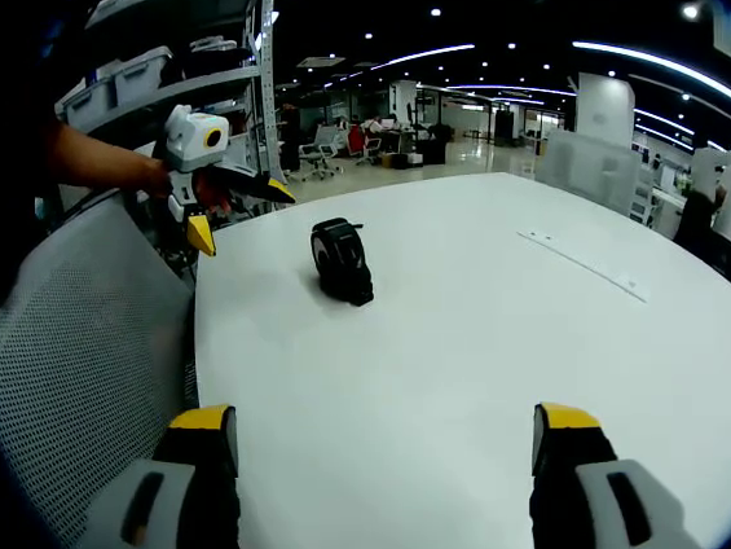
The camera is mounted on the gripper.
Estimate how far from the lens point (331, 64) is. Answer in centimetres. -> It's about 455.9 centimetres away.
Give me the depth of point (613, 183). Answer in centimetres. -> Somewhere near 69.1 centimetres.
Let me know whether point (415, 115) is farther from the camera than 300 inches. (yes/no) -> No
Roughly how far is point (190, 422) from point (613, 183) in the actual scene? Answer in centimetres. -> Somewhere around 126.9 centimetres.
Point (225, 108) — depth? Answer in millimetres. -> The depth is 1200 millimetres.
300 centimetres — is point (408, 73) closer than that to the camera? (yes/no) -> No
